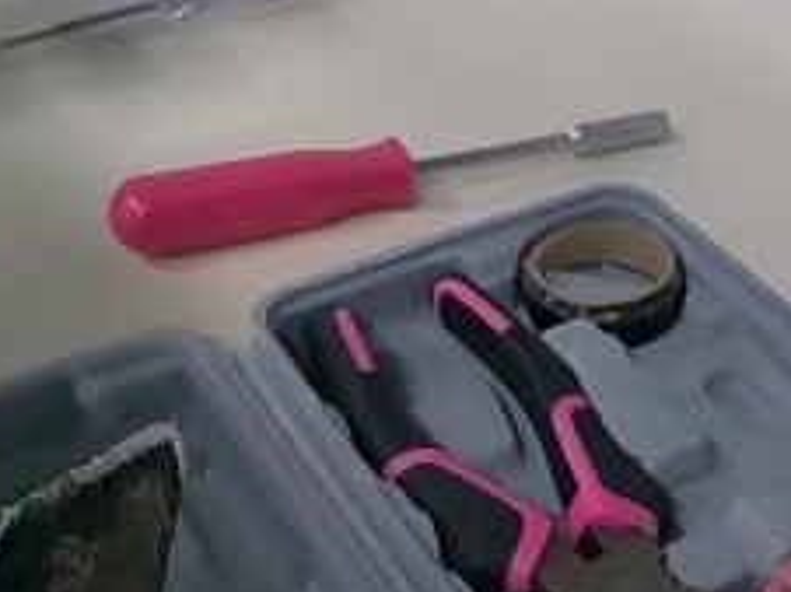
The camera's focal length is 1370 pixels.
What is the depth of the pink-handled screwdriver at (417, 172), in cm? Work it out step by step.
True size ≈ 17.1 cm
Opposite edges: (109, 224), (672, 130)
Size in the image = √((672 − 109)² + (224 − 130)²) = 571 px
Depth = focal length × true size ÷ size in the image = 1370 × 17.1 ÷ 571 = 41.0 cm
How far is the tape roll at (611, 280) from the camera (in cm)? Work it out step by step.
True size ≈ 4.3 cm
Opposite edges: (519, 262), (684, 294)
Size in the image = √((684 − 519)² + (294 − 262)²) = 168 px
Depth = focal length × true size ÷ size in the image = 1370 × 4.3 ÷ 168 = 35.1 cm
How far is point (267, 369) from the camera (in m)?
0.322
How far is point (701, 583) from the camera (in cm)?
27.5
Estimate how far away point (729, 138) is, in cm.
42.6
